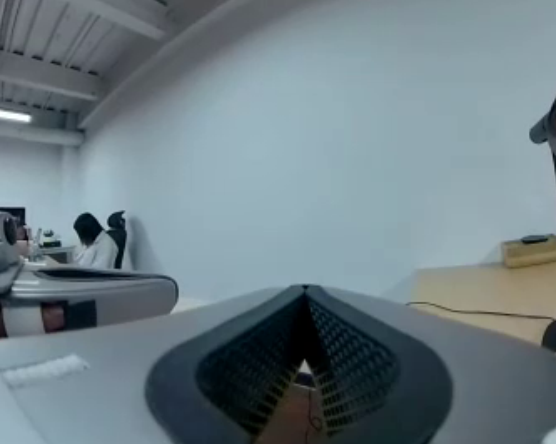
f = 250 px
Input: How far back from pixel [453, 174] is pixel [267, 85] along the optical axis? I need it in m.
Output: 0.48 m
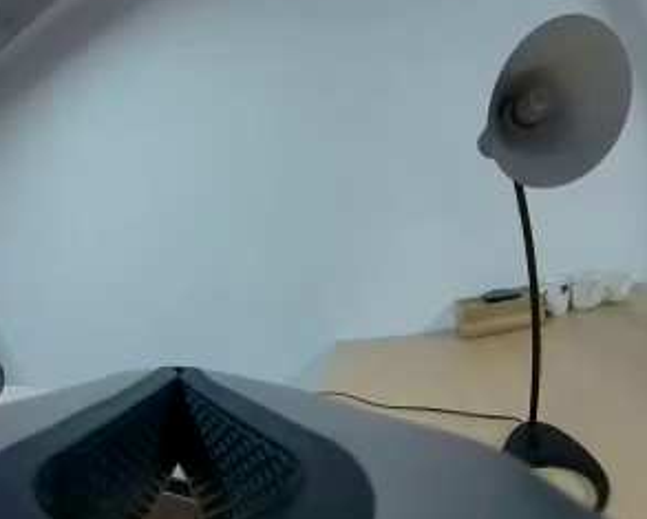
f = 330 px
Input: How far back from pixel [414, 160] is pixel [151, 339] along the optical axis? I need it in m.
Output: 0.22 m
